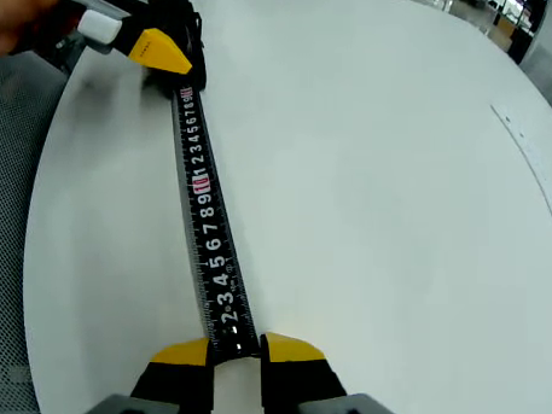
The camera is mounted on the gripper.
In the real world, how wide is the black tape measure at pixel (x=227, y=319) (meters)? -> ~0.025 m.
